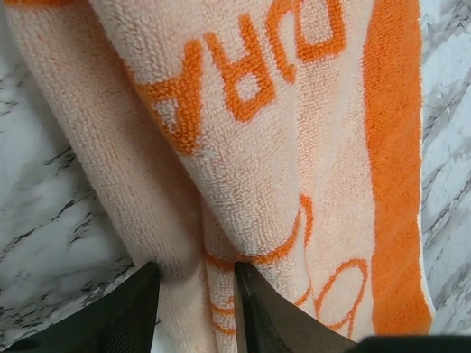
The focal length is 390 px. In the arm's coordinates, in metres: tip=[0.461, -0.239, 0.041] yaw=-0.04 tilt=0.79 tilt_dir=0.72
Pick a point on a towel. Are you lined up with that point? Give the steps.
Towel: pixel (235, 106)
Where the gripper would land if it went straight down: (191, 267)
Offset right in the picture ≈ 0.000 m
Offset up in the picture ≈ 0.061 m
Picture right, in the arm's axes = (cos(yaw), sin(yaw)) = (cos(-0.04), sin(-0.04)) = (0.999, -0.040)
Picture up, in the arm's axes = (-sin(yaw), cos(yaw)) = (0.040, 0.999)
Move = offset right × picture right + offset up × picture up = 0.000 × (0.999, -0.040) + 0.061 × (0.040, 0.999) = (0.002, 0.061) m
Target = tip + move = (0.461, -0.239) + (0.002, 0.061) = (0.463, -0.178) m
Length of the move = √(0.002² + 0.061²) = 0.061 m
Lined up (within 0.02 m)? 0.061 ≥ 0.02, so no
